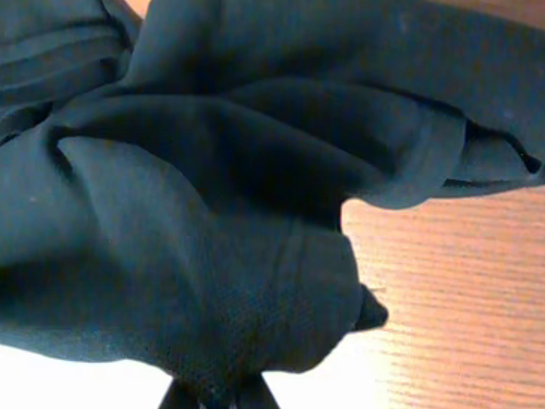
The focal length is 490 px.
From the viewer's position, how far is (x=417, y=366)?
0.253 m

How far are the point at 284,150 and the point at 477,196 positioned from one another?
10.0 centimetres

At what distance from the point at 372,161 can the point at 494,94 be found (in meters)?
0.055

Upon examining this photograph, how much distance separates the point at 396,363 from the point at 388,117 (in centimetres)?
12.5

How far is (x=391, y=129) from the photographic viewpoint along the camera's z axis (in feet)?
0.714

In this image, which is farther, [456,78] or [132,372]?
[132,372]

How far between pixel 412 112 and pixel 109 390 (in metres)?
0.216

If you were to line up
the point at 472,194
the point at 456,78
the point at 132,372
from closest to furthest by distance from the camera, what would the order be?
the point at 456,78, the point at 472,194, the point at 132,372

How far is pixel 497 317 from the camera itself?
24.8cm

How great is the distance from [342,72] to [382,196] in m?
0.059

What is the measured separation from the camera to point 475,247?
24.6 cm

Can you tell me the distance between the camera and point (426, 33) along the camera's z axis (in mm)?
212

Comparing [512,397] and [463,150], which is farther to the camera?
[512,397]

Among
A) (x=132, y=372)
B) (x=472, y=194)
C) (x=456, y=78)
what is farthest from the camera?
(x=132, y=372)

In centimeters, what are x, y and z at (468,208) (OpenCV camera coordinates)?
(9.3, 0.2, 24.4)

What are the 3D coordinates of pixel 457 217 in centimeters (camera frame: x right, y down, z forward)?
(8.8, 0.6, 24.5)

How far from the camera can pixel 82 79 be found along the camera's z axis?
0.223m

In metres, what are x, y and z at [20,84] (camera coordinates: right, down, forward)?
(-0.117, -0.056, 0.214)

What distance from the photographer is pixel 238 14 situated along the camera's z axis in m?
0.213

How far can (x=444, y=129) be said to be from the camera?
216 millimetres

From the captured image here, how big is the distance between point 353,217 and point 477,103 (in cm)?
7.4

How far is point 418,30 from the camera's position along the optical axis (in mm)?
212

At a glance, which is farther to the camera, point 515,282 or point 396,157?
point 515,282
